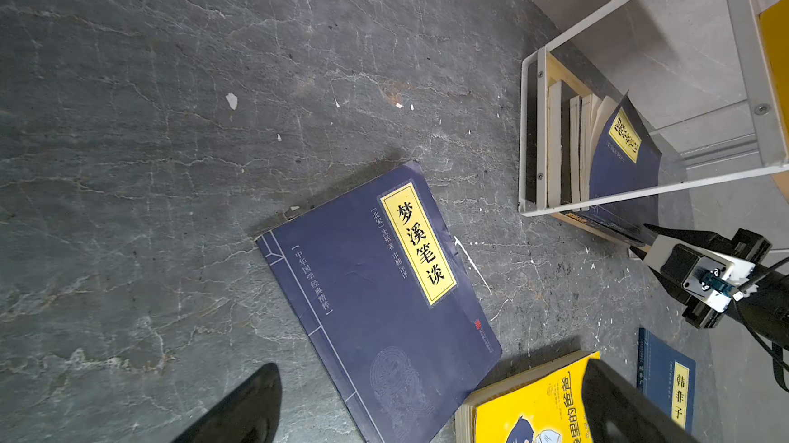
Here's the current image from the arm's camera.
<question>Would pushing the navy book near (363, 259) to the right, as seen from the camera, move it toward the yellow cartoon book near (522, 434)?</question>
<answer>Yes.</answer>
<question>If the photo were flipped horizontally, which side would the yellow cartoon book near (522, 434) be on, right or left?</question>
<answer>Left.</answer>
